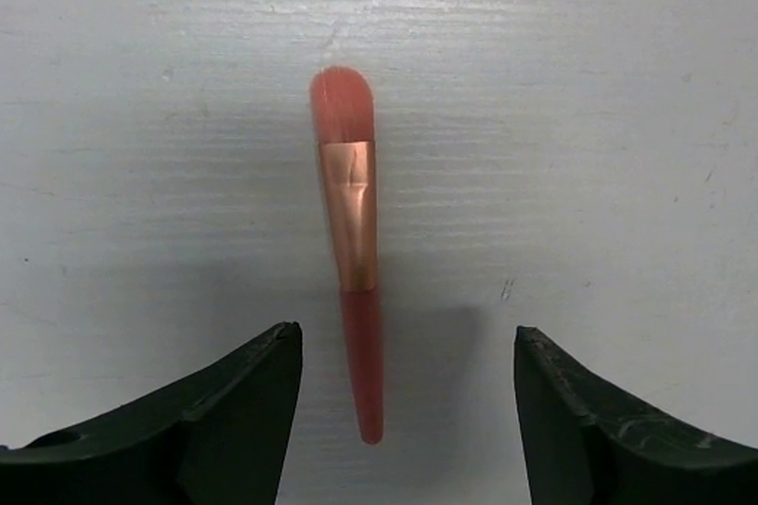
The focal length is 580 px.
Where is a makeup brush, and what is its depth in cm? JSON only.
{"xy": [341, 92], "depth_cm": 14.4}
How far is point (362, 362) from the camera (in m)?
0.168
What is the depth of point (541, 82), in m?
0.153
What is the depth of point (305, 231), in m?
0.157
